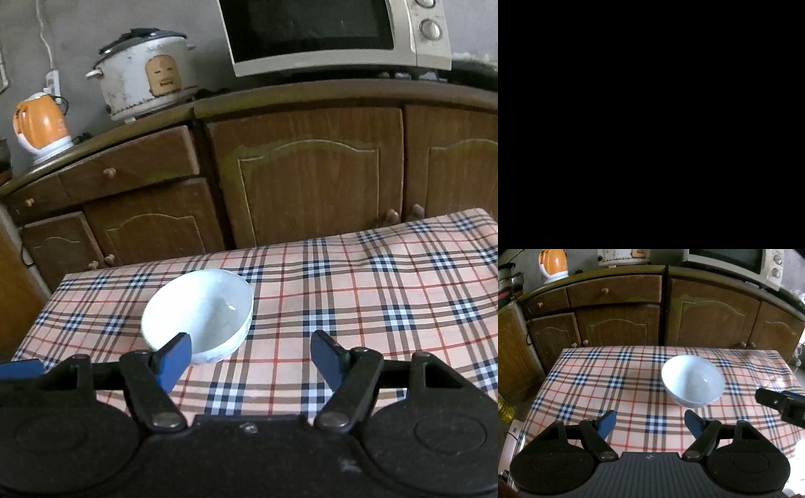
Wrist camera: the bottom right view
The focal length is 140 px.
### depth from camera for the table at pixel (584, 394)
Roughly 31 cm

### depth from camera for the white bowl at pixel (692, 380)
Roughly 32 cm

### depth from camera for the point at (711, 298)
Roughly 42 cm

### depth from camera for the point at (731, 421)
Roughly 27 cm

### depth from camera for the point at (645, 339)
Roughly 59 cm

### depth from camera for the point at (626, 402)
Roughly 30 cm

